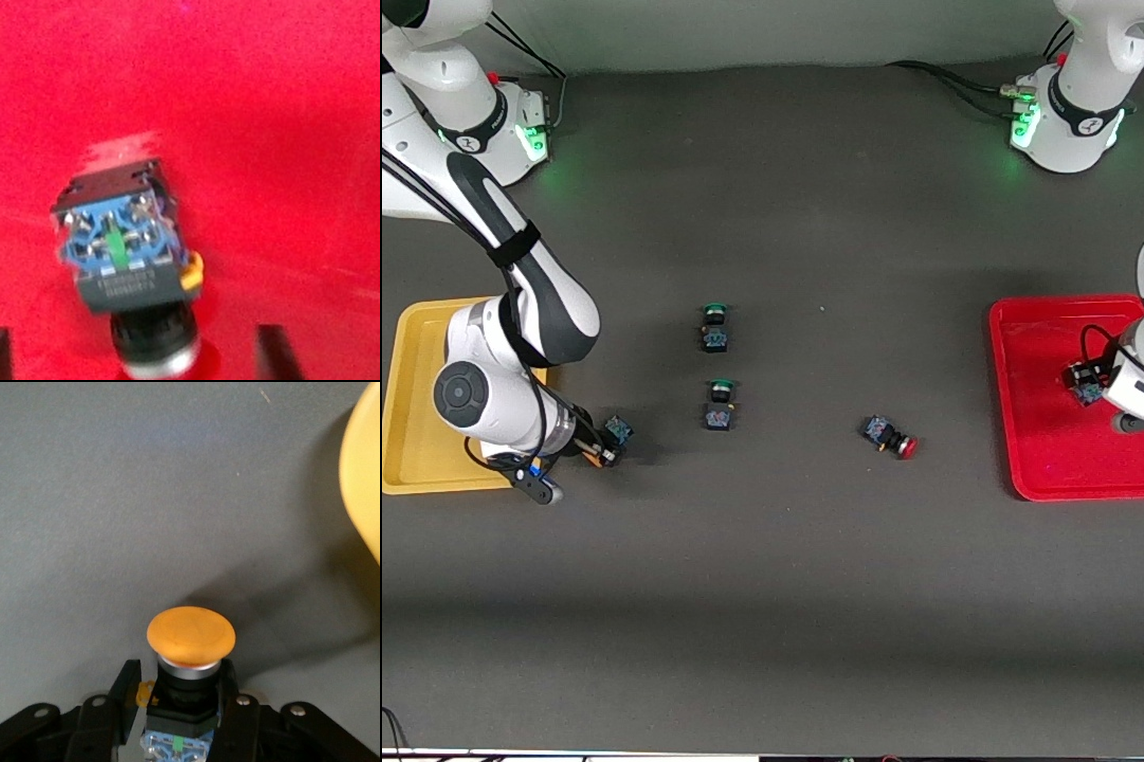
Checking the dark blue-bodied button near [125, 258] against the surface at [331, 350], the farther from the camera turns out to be the surface at [331, 350].
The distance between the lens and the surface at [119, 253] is eighteen centimetres.
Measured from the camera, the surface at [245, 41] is eighteen centimetres away.
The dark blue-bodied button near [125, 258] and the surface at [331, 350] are ten centimetres apart.
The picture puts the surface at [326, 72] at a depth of nineteen centimetres.
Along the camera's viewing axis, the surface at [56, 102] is nineteen centimetres out.
